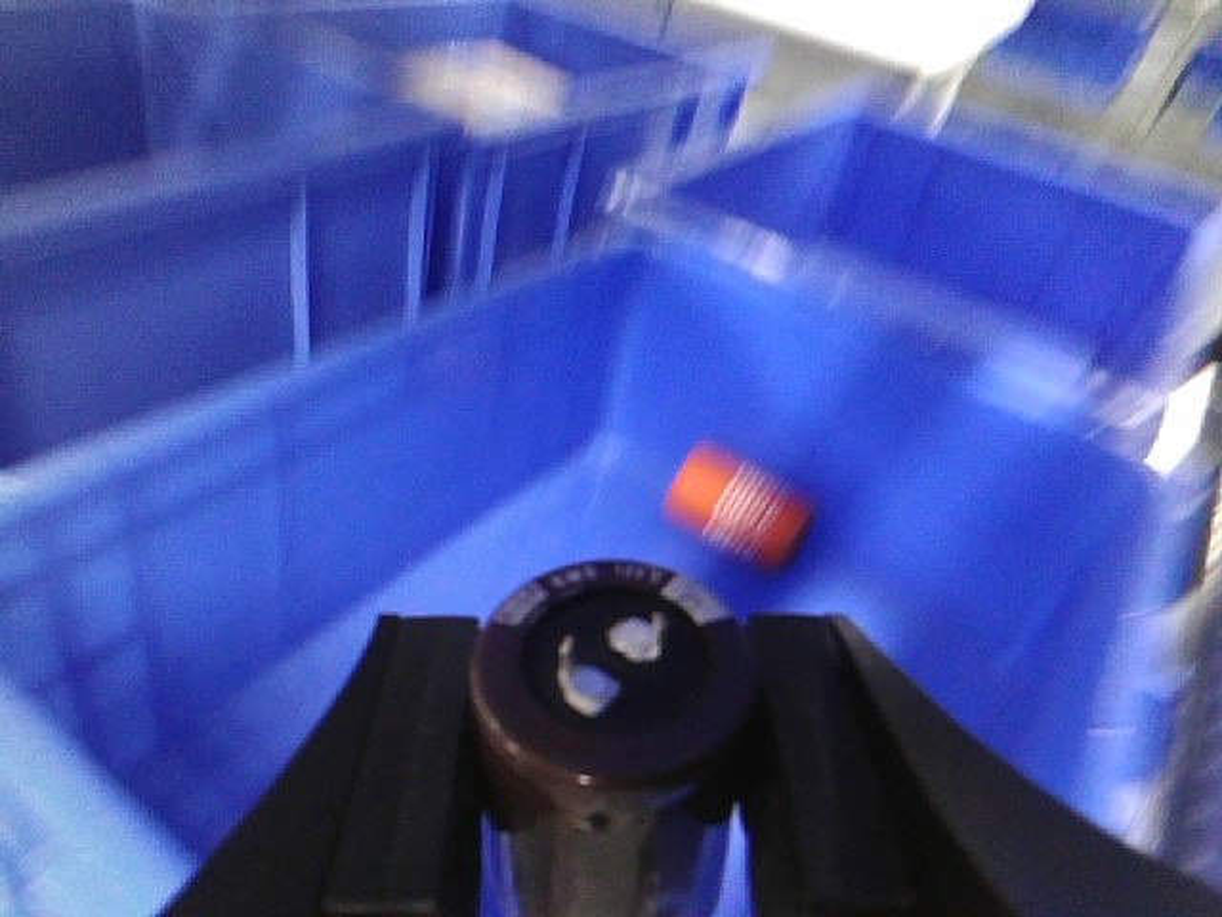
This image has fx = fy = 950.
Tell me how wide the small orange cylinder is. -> A gripper closing on the small orange cylinder needs an opening of about 2.1 inches.
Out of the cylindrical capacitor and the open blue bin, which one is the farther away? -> Between the cylindrical capacitor and the open blue bin, the more distant from the lens is the open blue bin.
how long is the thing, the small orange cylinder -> End to end, the small orange cylinder spans about 3.2 inches.
